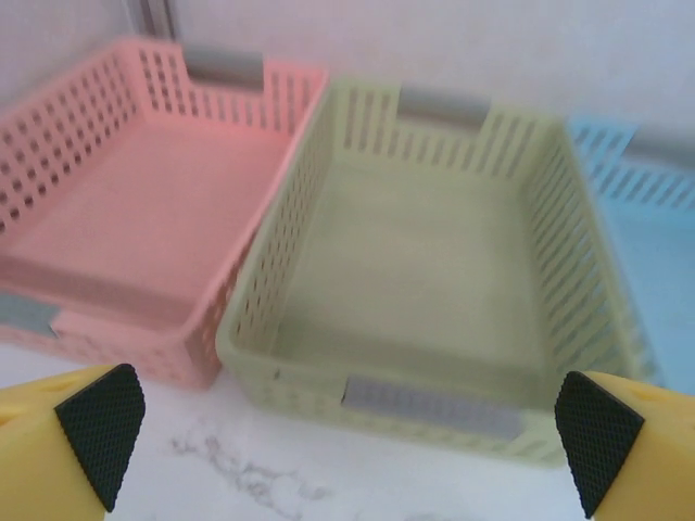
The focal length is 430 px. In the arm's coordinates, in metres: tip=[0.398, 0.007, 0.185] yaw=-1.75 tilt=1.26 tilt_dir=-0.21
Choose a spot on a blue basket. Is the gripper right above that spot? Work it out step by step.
Blue basket: pixel (652, 250)
Where the gripper would land: below the picture
Error right in the picture ~ 0.291 m
Error up in the picture ~ 0.230 m
Picture right, in the arm's axes = (cos(yaw), sin(yaw)) = (cos(-1.75), sin(-1.75)) = (-0.178, -0.984)
Picture up, in the arm's axes = (-sin(yaw), cos(yaw)) = (0.984, -0.178)
Move = error right * picture right + error up * picture up = 0.291 * (-0.178, -0.984) + 0.230 * (0.984, -0.178) = (0.175, -0.327) m
Goal = tip + move = (0.398, 0.007) + (0.175, -0.327) = (0.573, -0.320) m
Distance to move = sqrt(0.175**2 + (-0.327)**2) = 0.371 m
Lined up (within 0.02 m)? 0.371 >= 0.02, so no
